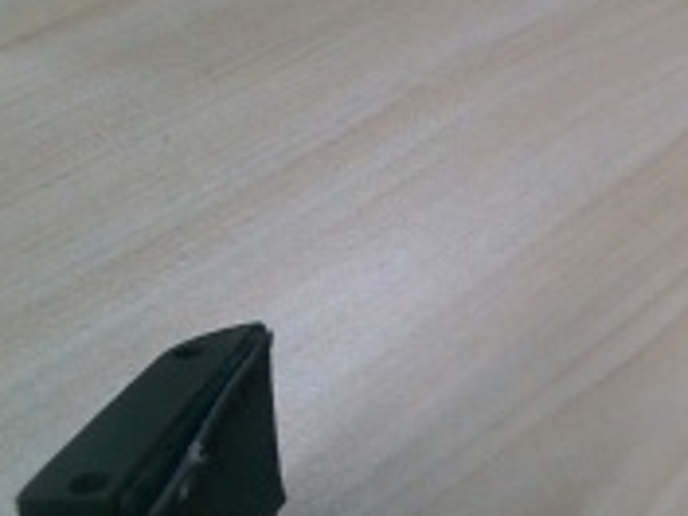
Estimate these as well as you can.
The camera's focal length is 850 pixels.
the depth at the point at (502, 400)? 13.6 centimeters
the depth at the point at (84, 103)? 15.6 centimeters
For this image, determine the depth of the point at (127, 216). 14.6 centimeters
What's the range from the camera to the point at (416, 443)? 13.1 centimeters
What is the distance between the camera and the point at (146, 295)? 14.0 centimeters
Camera distance of the point at (279, 385)? 13.4 centimeters
The point at (502, 400) from the point at (416, 443), distance? 1.6 centimeters
